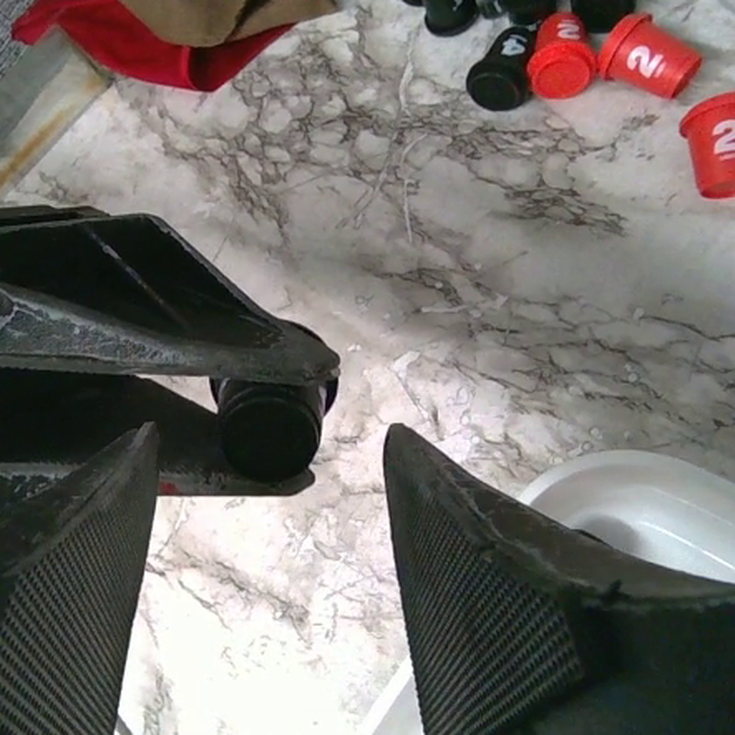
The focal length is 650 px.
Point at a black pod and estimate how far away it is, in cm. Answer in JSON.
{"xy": [500, 85], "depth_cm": 37.4}
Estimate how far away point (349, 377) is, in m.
0.381
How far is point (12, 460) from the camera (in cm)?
16.2
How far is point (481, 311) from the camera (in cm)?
35.8
